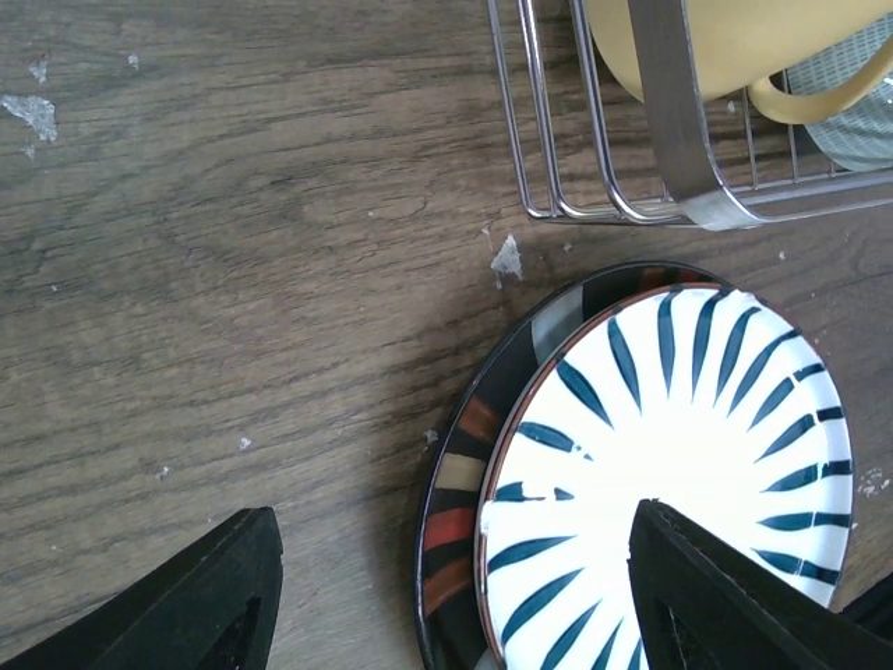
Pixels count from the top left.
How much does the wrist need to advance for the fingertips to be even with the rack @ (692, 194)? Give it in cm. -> 5.3 centimetres
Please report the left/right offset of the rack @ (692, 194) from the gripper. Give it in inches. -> Right by 2.1 inches
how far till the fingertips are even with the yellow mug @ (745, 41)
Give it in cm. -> 13.0 centimetres
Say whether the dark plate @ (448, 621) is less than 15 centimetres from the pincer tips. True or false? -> True
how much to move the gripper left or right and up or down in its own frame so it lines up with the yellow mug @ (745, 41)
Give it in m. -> Right by 0.095 metres; up by 0.086 metres
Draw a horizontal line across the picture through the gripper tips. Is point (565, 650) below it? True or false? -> True
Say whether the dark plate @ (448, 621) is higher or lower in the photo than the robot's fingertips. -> Lower
